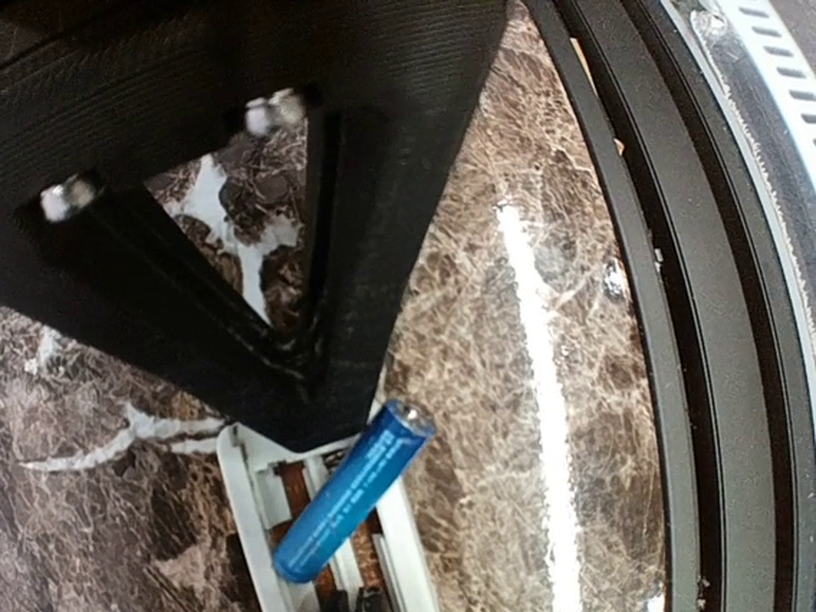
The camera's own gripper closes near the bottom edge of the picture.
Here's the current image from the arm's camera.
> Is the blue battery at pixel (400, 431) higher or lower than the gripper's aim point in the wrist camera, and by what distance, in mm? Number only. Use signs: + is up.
37
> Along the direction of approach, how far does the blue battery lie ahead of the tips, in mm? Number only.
12
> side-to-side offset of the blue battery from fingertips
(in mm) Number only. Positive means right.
8
